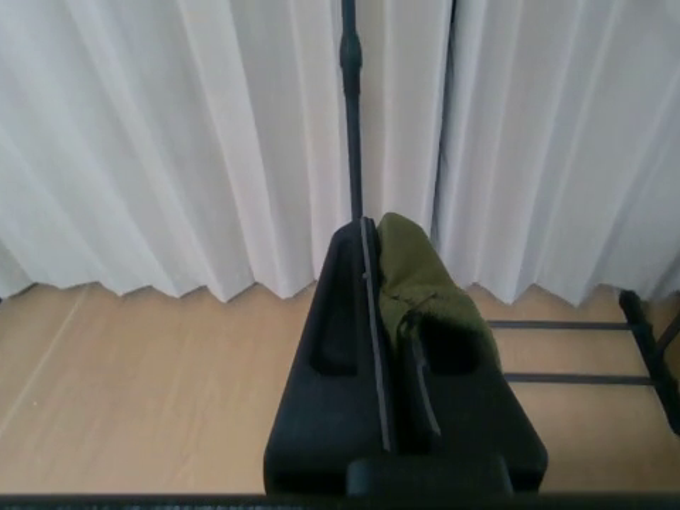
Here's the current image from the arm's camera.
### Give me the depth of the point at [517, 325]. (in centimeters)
130.2

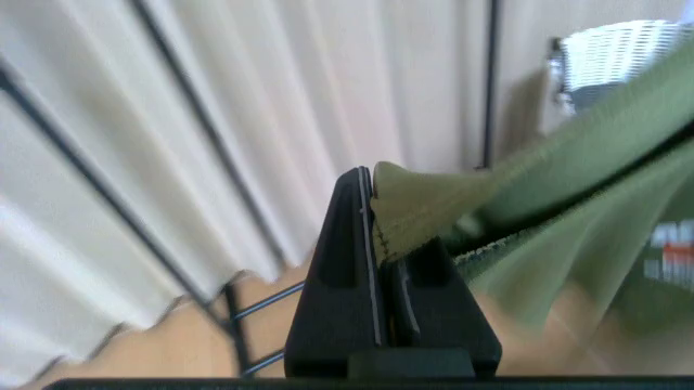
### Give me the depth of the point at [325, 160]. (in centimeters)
89.5

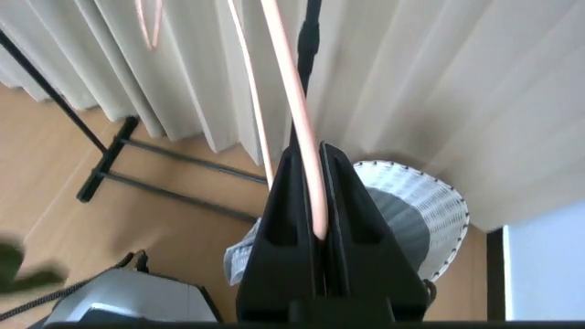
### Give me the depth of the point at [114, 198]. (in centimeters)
110.8

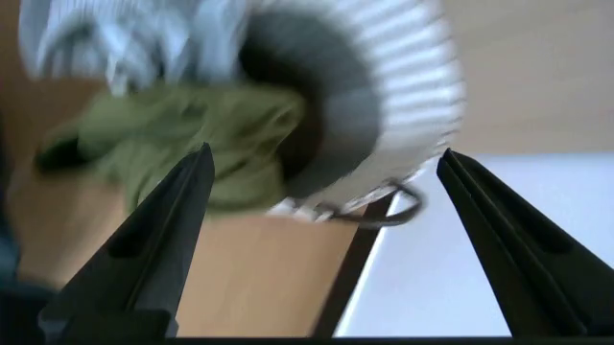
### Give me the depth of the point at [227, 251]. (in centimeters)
79.3

